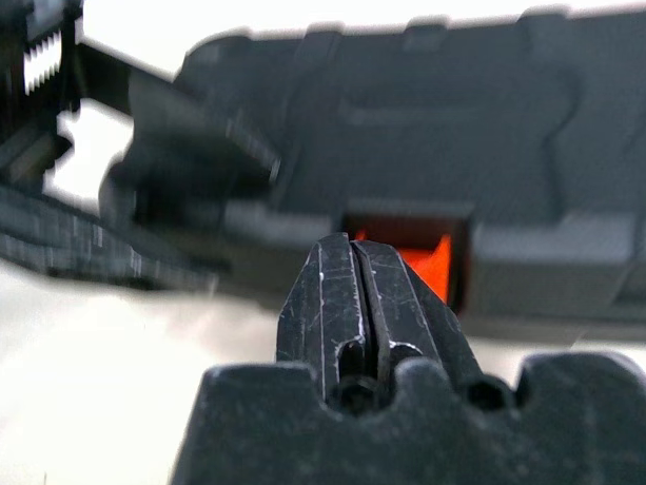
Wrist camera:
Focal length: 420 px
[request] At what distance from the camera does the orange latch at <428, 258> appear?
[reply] around 12.2 centimeters
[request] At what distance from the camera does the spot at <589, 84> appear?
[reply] around 14.0 centimeters
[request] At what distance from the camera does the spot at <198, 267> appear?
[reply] around 11.1 centimeters
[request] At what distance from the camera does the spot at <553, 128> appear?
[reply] around 12.9 centimeters
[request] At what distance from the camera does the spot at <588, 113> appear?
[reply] around 13.1 centimeters
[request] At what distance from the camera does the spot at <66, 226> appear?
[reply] around 10.0 centimeters
